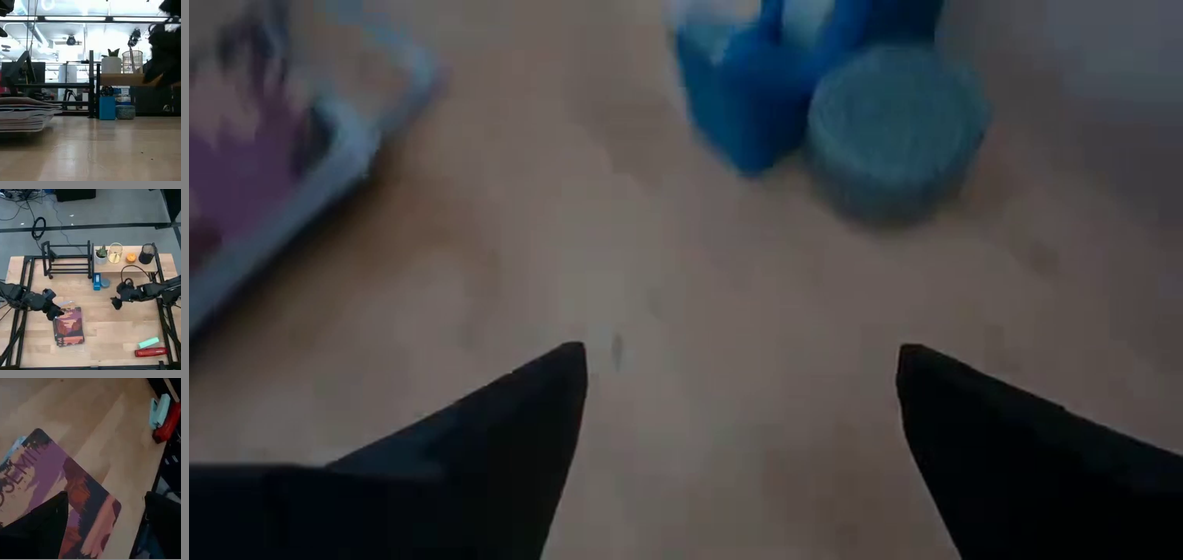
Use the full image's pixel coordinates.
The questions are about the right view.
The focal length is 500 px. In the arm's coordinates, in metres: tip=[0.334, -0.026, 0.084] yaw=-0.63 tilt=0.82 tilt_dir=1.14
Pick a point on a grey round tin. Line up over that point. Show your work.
Grey round tin: at (896, 126)
Where the gripper would land: (766, 429)
Error right in the picture ≈ 0.057 m
Error up in the picture ≈ 0.101 m
Picture right, in the arm's axes = (cos(yaw), sin(yaw)) = (cos(-0.63), sin(-0.63)) = (0.808, -0.589)
Picture up, in the arm's axes = (-sin(yaw), cos(yaw)) = (0.589, 0.808)
Move = error right × picture right + error up × picture up = 0.057 × (0.808, -0.589) + 0.101 × (0.589, 0.808) = (0.106, 0.048) m
Target = tip + move = (0.334, -0.026) + (0.106, 0.048) = (0.440, 0.022) m
Distance to move = √(0.106² + 0.048²) = 0.116 m
Lined up before the move (within 0.02 m)? 0.116 ≥ 0.02, so no
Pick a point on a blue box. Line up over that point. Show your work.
Blue box: at (752, 81)
Where the gripper would land: (766, 429)
Error right in the picture ≈ 0.006 m (measured parallel to the ground, though from here the point appears left of the landing spot)
Error up in the picture ≈ 0.118 m
Picture right, in the arm's axes = (cos(yaw), sin(yaw)) = (cos(-0.63), sin(-0.63)) = (0.808, -0.589)
Picture up, in the arm's axes = (-sin(yaw), cos(yaw)) = (0.589, 0.808)
Move = error right × picture right + error up × picture up = 0.006 × (0.808, -0.589) + 0.118 × (0.589, 0.808) = (0.074, 0.092) m
Target = tip + move = (0.334, -0.026) + (0.074, 0.092) = (0.408, 0.066) m
Distance to move = √(0.074² + 0.092²) = 0.118 m
Lined up before the move (within 0.02 m)? 0.118 ≥ 0.02, so no
